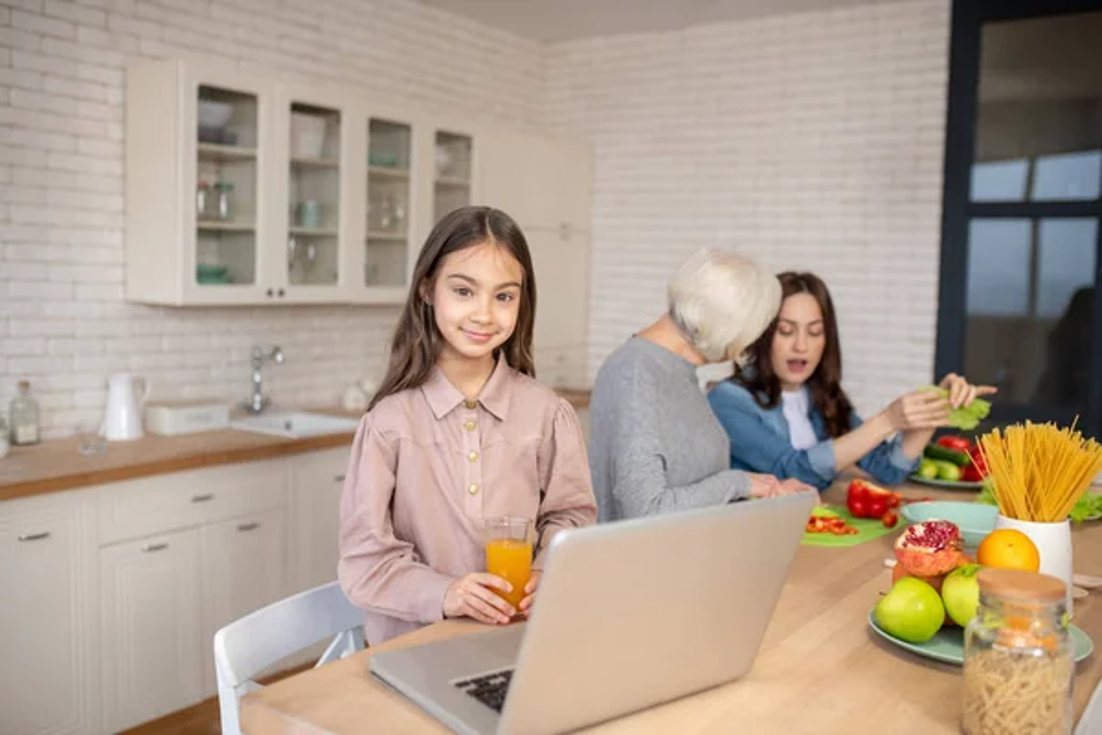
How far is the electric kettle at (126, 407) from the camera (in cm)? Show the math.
Opposite edges: (126, 372), (122, 441)
Physical size ≈ 24.2 cm
Size in pixels = sqrt((126 - 122)^2 + (441 - 372)^2) = 69 px
Focal length ≈ 1090 px
Distance = focal length * physical size / size in pixels = 1090 * 24.2 / 69 = 382.3 cm
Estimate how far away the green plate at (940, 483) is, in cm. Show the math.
Opposite edges: (909, 479), (982, 487)
Physical size ≈ 20.6 cm
Size in pixels = sqrt((982 - 909)^2 + (487 - 479)^2) = 73 px
Distance = focal length * physical size / size in pixels = 1090 * 20.6 / 73 = 307.6 cm
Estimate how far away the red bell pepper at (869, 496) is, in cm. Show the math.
Opposite edges: (845, 499), (899, 499)
Physical size ≈ 12.6 cm
Size in pixels = 899 - 845 = 54 px
Distance = focal length * physical size / size in pixels = 1090 * 12.6 / 54 = 254.3 cm
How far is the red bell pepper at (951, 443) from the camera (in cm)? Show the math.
Opposite edges: (937, 438), (970, 446)
Physical size ≈ 10.4 cm
Size in pixels = sqrt((970 - 937)^2 + (446 - 438)^2) = 34 px
Distance = focal length * physical size / size in pixels = 1090 * 10.4 / 34 = 333.4 cm
